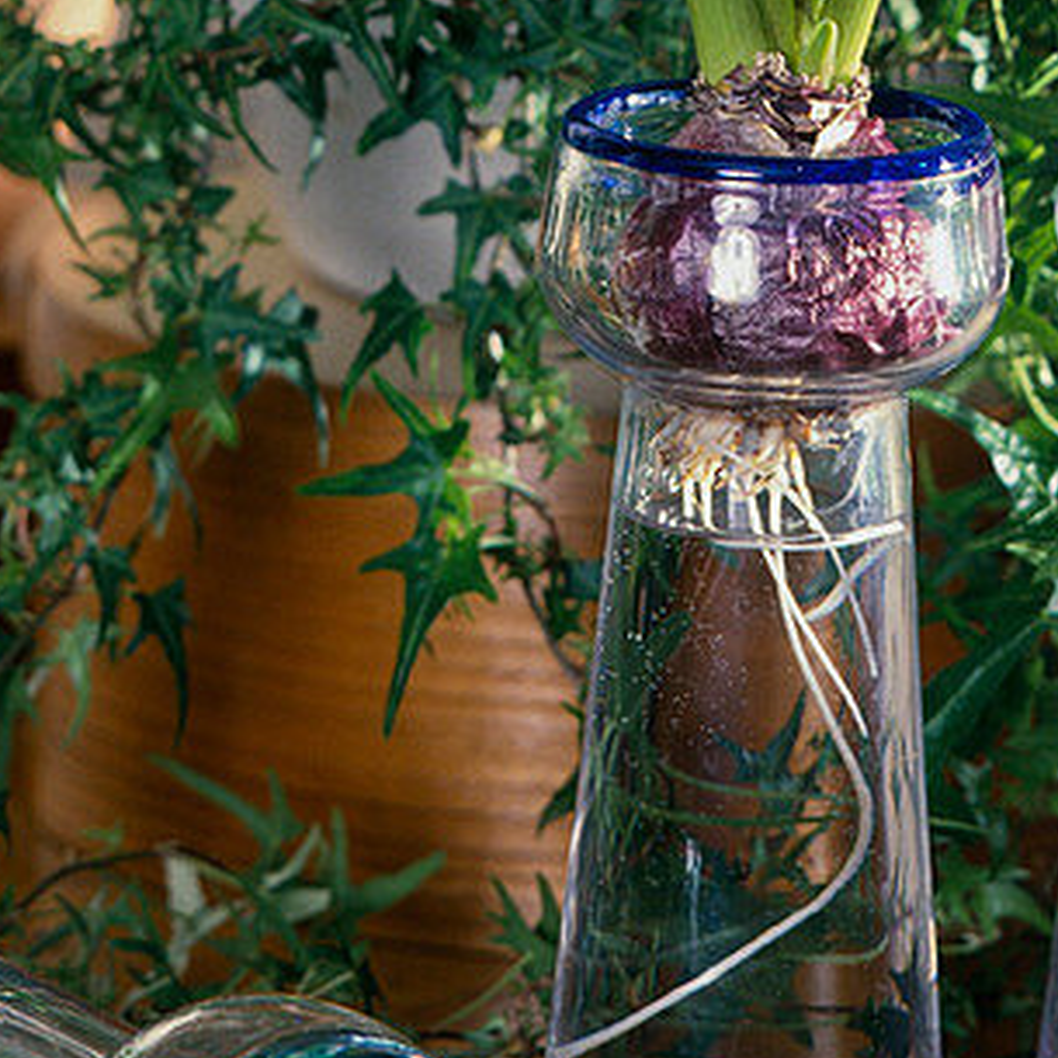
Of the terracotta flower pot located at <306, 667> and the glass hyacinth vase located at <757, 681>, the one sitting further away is the terracotta flower pot.
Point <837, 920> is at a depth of 93.9 cm.
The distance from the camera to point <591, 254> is 91.9 cm.
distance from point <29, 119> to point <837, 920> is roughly 22.8 cm
